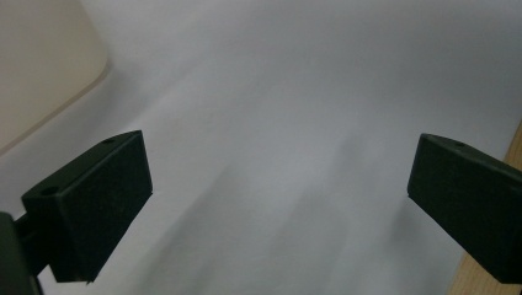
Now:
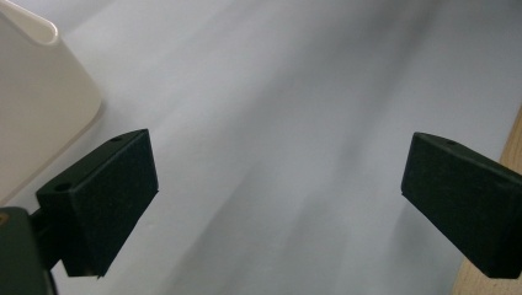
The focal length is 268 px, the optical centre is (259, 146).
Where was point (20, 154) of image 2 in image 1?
[20, 104]
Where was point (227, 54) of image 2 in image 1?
[241, 26]
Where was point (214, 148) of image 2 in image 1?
[227, 117]
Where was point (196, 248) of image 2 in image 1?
[206, 215]
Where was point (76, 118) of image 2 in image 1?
[82, 74]
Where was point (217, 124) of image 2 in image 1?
[230, 94]
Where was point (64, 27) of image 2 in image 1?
out of view
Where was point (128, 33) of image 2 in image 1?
out of view
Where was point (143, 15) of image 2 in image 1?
out of view
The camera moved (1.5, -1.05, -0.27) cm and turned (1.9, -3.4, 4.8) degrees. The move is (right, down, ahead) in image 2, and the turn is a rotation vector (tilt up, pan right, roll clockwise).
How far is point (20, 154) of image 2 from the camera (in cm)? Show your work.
In image 1: (20, 104)
Lens distortion: small
Without the rotation = (20, 104) rotated by (-1.9, 3.4, -4.8) degrees = (46, 133)
Parallax in x = 46 - 20 = 26 px
Pixels from centre = 46 - 259 = -213 px
Depth = (focal length * move right - pixels from centre * move ahead) / parallax = (268 * 1.5 - (-213) * (-0.27)) / 26 = (402 - 57.51) / 26 = 344.49 / 26 = 13.2 cm
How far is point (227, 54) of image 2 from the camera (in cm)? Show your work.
In image 1: (241, 26)
Lens distortion: small
Without the rotation = (241, 26) rotated by (-1.9, 3.4, -4.8) degrees = (248, 38)
Parallax in x = 248 - 227 = 21 px
Pixels from centre = 248 - 259 = -11 px
Depth = (focal length * move right - pixels from centre * move ahead) / parallax = (268 * 1.5 - (-11) * (-0.27)) / 21 = (402 - 2.97) / 21 = 399.03 / 21 = 19.0 cm
